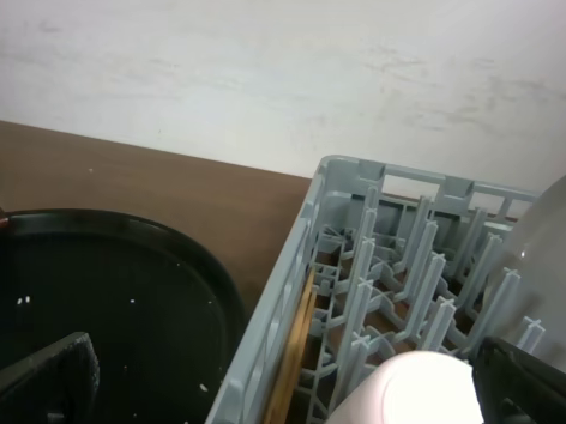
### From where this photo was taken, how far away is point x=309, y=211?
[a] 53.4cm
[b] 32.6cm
[b] 32.6cm

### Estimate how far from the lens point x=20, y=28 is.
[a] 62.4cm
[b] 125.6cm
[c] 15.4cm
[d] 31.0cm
[a] 62.4cm

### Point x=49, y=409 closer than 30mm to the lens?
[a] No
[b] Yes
[a] No

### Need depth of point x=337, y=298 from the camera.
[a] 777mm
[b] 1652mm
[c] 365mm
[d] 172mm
[c] 365mm

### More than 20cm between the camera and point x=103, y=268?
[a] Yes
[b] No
[a] Yes

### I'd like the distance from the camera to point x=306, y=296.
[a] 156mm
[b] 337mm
[b] 337mm

